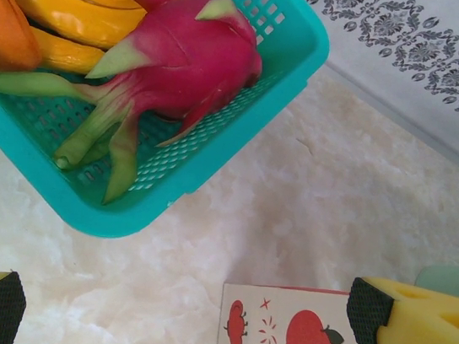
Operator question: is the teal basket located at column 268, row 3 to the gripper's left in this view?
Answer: nope
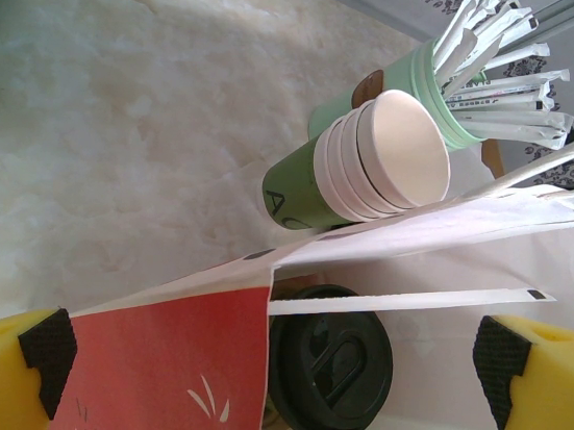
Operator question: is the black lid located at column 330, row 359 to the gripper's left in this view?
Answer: nope
